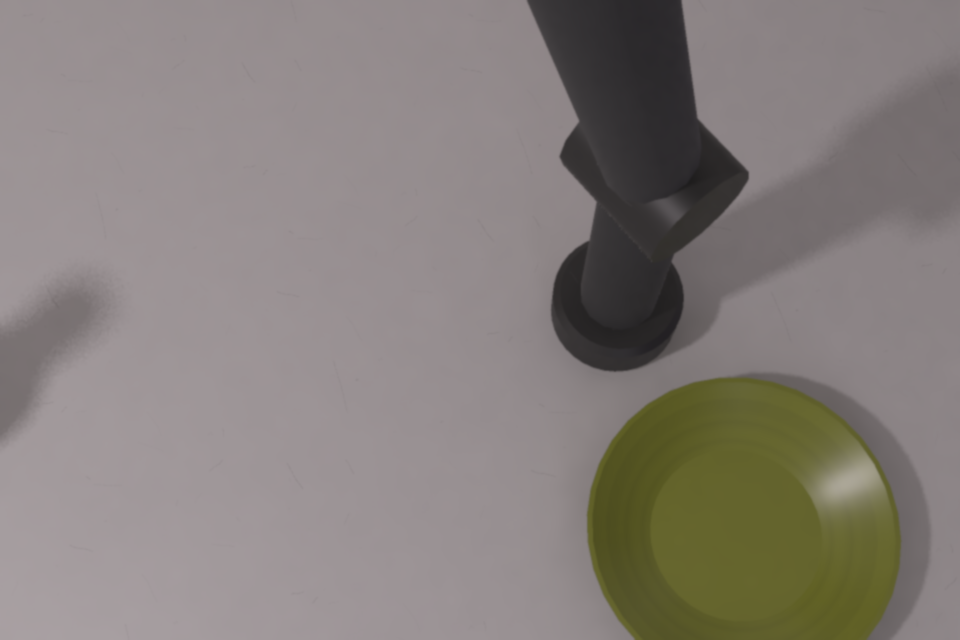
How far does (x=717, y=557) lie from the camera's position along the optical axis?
67.6 cm

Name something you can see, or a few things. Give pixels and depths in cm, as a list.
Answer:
- plate (742, 519): 68.2 cm

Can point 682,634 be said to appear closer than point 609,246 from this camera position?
No

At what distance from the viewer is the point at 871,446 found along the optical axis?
2.291ft

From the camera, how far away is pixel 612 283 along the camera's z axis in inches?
24.54

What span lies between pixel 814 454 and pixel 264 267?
13.09 inches

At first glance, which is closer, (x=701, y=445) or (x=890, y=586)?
(x=890, y=586)

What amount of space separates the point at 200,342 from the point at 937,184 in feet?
1.47

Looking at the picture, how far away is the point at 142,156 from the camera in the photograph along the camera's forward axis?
0.76m

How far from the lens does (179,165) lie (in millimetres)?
759

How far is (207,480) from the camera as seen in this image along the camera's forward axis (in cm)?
69.7

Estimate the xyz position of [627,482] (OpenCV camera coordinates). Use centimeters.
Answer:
(8.0, 8.9, 67.9)

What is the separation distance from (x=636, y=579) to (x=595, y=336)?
5.21 inches

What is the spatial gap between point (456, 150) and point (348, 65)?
0.295ft

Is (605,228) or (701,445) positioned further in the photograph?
(701,445)

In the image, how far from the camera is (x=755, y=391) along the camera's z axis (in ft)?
2.25

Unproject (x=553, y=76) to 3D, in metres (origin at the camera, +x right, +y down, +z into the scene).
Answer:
(0.046, -0.151, 0.775)

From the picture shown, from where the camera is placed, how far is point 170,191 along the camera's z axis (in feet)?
2.47
